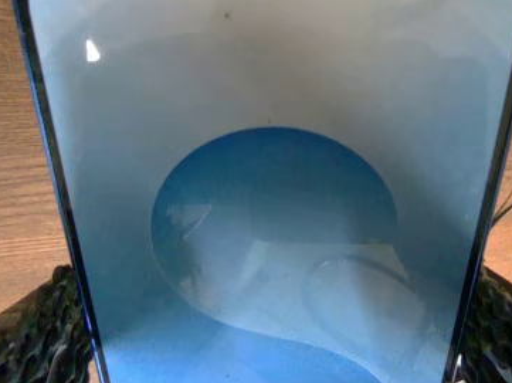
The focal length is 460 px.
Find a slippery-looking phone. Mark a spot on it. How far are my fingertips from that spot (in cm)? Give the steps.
Where the fingertips would meet: pixel (277, 293), depth ≈ 9.5 cm
Slippery-looking phone: pixel (277, 78), depth ≈ 6.9 cm
Forward = object depth - fingertip depth = 6.9 - 9.5 = -2.6 cm
Right of the fingertips ≈ 0.0 cm
Down from the fingertips ≈ -4.1 cm
Total distance = √(forward² + right² + down²) = √((-2.6)² + 0.0² + (-4.1)²) = 4.9 cm
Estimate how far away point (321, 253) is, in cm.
8.1
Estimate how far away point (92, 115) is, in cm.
7.1
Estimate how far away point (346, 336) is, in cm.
8.8
